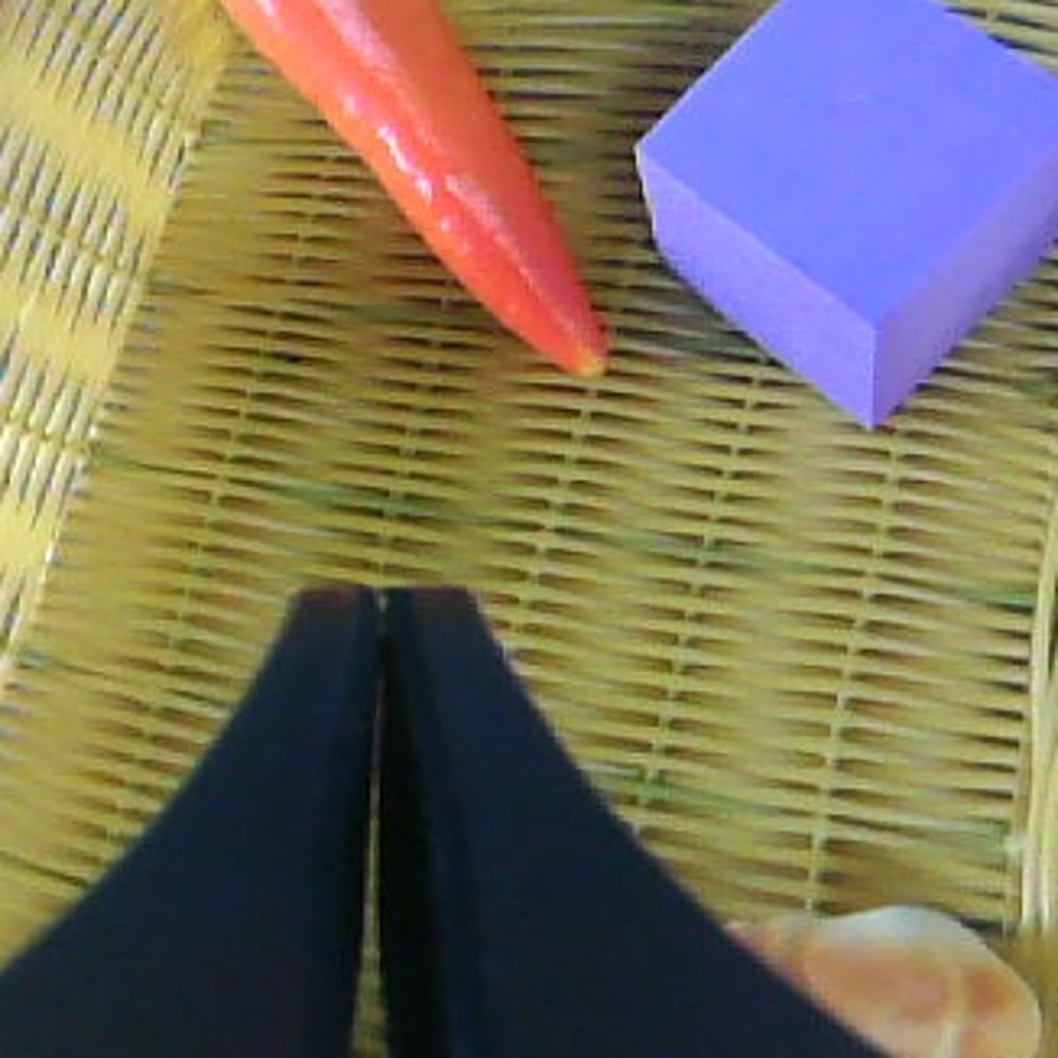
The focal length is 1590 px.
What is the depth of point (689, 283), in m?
0.36
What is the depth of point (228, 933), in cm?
7.1
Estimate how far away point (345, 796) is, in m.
0.08
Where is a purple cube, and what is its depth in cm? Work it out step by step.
Location: (861, 176)
Edges: (730, 317), (993, 39)
Apparent size = √((993 - 730)² + (317 - 39)²) = 383 px
Actual size ≈ 7.7 cm
Depth = focal length × actual size / apparent size = 1590 × 7.7 / 383 = 32.0 cm
